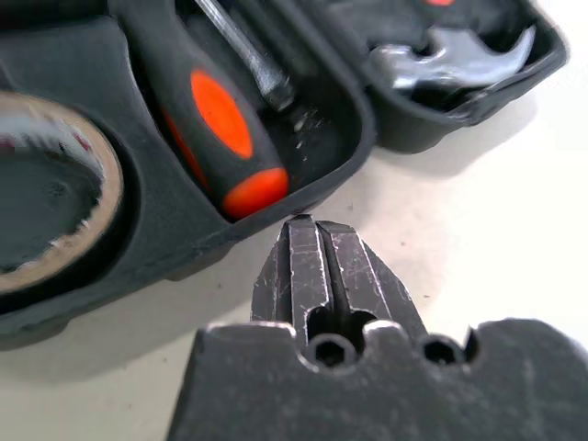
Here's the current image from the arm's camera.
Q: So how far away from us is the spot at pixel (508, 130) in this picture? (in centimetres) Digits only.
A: 18.9
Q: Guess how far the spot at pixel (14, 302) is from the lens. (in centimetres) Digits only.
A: 9.0
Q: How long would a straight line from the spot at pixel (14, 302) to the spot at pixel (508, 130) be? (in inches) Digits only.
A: 8.7
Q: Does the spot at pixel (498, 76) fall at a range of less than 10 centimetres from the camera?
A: Nope.
